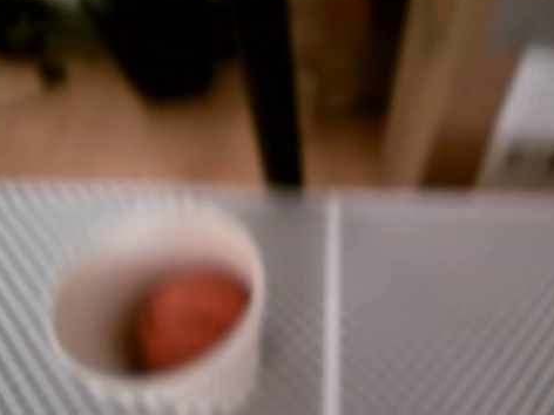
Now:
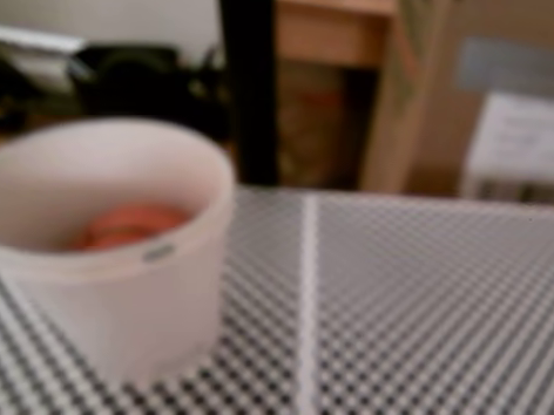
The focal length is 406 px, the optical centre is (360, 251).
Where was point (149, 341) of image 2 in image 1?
[203, 382]
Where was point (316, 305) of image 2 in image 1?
[339, 322]
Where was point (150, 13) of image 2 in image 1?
out of view
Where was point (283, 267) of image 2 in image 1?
[310, 284]
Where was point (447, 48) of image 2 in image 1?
out of view
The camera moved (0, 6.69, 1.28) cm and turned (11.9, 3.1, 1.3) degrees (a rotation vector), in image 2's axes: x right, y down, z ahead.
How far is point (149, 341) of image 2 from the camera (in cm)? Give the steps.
Same point in image 1: (203, 382)
Lens distortion: small
Without the rotation = (203, 382) rotated by (-11.9, -3.1, -1.3) degrees = (164, 493)
Disparity in y = 493 - 341 = 152 px
Pixels from centre = 493 - 251 = 242 px
Depth = (focal length * move down - pixels from centre * move ahead) / disparity = (406 * 6.69 - 242 * 1.28) / 152 = (2716.14 - 309.76) / 152 = 2406.38 / 152 = 15.8 cm
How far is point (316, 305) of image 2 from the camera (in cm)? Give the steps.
Same point in image 1: (339, 322)
Lens distortion: small
Without the rotation = (339, 322) rotated by (-11.9, -3.1, -1.3) degrees = (318, 415)
Disparity in y = 415 - 305 = 110 px
Pixels from centre = 415 - 251 = 164 px
Depth = (focal length * move down - pixels from centre * move ahead) / disparity = (406 * 6.69 - 164 * 1.28) / 110 = (2716.14 - 209.92) / 110 = 2506.22 / 110 = 22.8 cm
